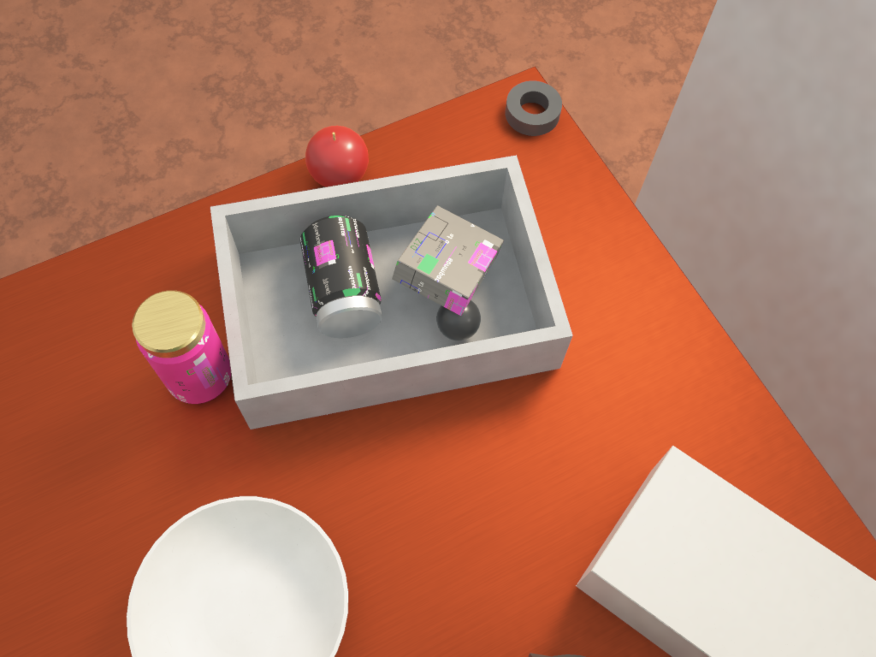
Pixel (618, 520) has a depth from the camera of 779 millimetres.
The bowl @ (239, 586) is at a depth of 749 millimetres.
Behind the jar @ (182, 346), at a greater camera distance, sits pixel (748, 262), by 555 millimetres.
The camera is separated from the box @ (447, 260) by 812 millimetres.
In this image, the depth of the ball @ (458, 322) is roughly 819 millimetres.
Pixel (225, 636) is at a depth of 731 millimetres.
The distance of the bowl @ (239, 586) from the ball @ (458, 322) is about 303 millimetres.
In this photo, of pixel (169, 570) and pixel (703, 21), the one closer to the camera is pixel (169, 570).
